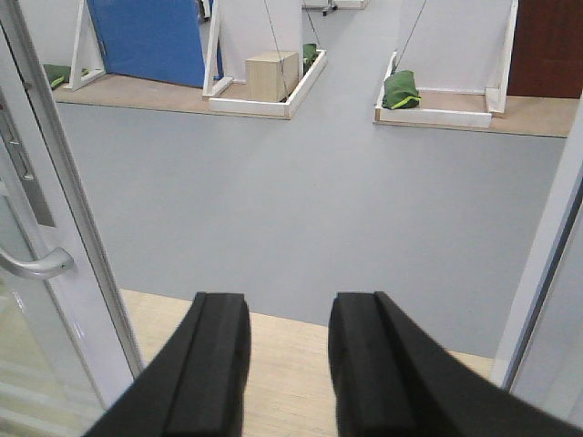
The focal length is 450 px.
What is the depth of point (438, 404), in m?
0.072
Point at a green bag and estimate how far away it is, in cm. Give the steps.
Pixel: (402, 95)
Endpoints: (384, 90), (415, 88)
Size in pixels = √((415 - 384)² + (90 - 88)²) = 31 px
True size ≈ 16.9 cm
Depth = focal length · true size / size in pixels = 450 · 16.9 / 31 = 245.3 cm
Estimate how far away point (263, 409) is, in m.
1.136
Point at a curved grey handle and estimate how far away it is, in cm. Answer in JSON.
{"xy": [47, 268], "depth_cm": 49.8}
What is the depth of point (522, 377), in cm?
45.1
